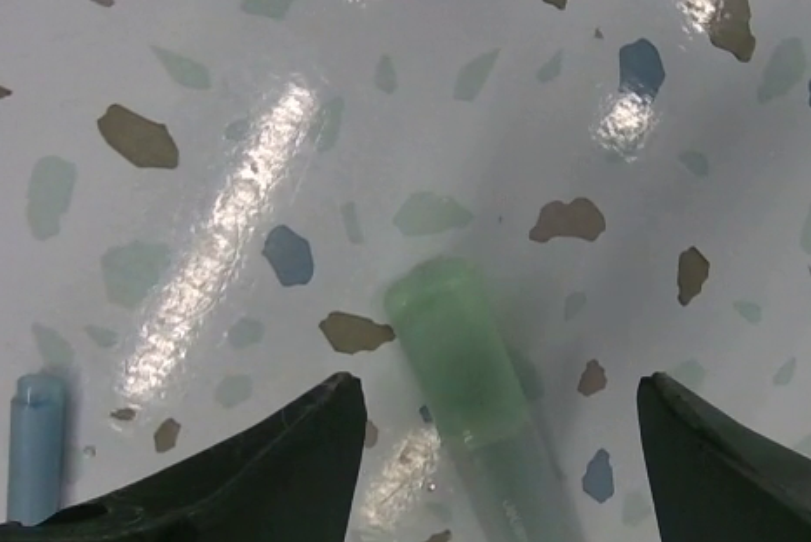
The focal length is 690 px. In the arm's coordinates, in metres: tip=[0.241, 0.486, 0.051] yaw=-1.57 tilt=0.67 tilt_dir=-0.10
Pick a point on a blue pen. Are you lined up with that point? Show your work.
Blue pen: at (40, 392)
Going straight down, the gripper lands at: (489, 350)
Offset right in the picture ≈ -0.117 m
Offset up in the picture ≈ -0.011 m
Picture right, in the arm's axes = (cos(yaw), sin(yaw)) = (cos(-1.57), sin(-1.57)) = (0.001, -1.000)
Picture up, in the arm's axes = (-sin(yaw), cos(yaw)) = (1.000, 0.001)
Move = offset right * picture right + offset up * picture up = -0.117 * (0.001, -1.000) + (-0.011) * (1.000, 0.001) = (-0.011, 0.117) m
Target = tip + move = (0.241, 0.486) + (-0.011, 0.117) = (0.230, 0.603) m
Length of the move = sqrt((-0.011)^2 + 0.117^2) = 0.118 m
Lined up (within 0.02 m)? 0.118 >= 0.02, so no
